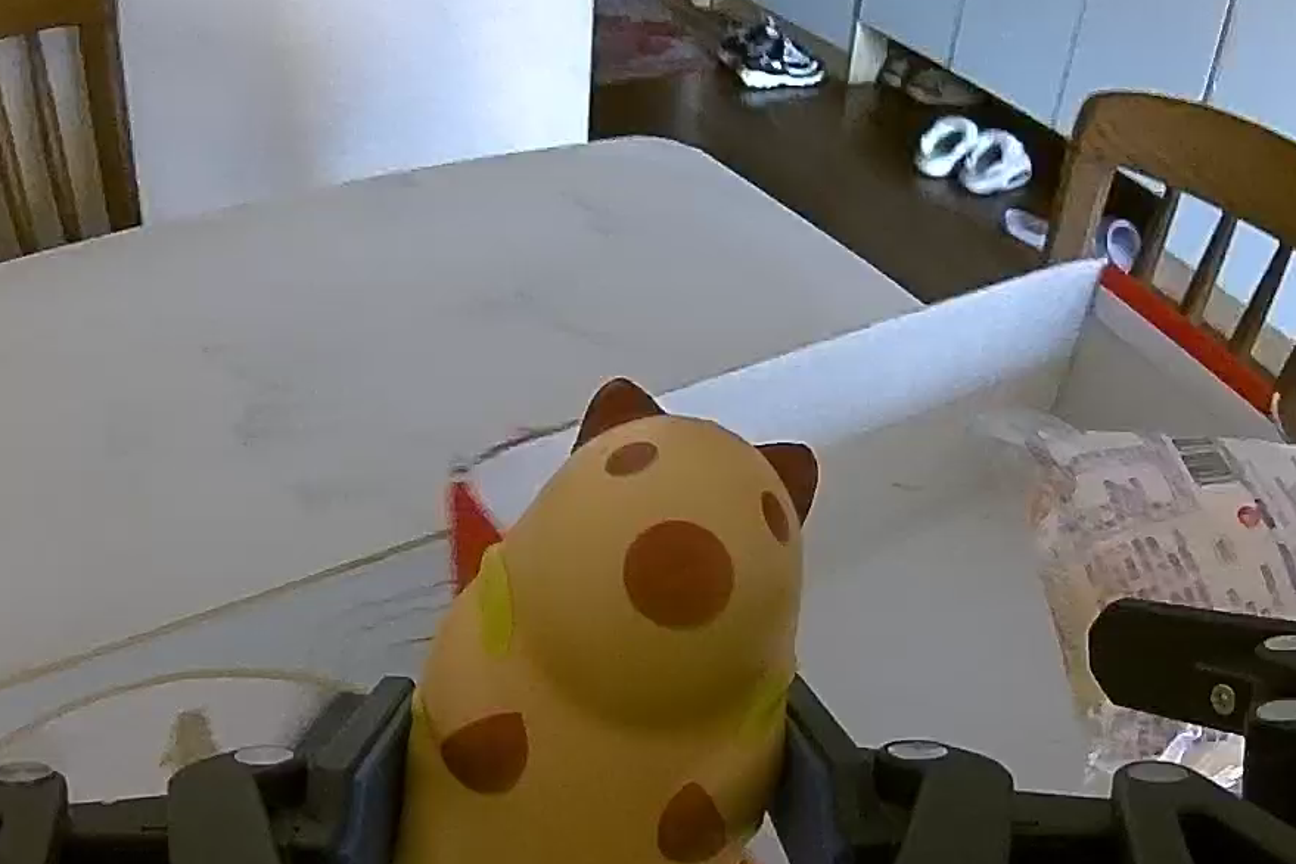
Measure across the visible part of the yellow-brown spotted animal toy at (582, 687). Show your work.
Actual size ≈ 4.2 cm
Endpoints: (436, 631), (780, 764)
Size in the image = √((780 − 436)² + (764 − 631)²) = 369 px
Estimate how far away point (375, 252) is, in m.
0.569
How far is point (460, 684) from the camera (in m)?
0.121
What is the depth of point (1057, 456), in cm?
19.9
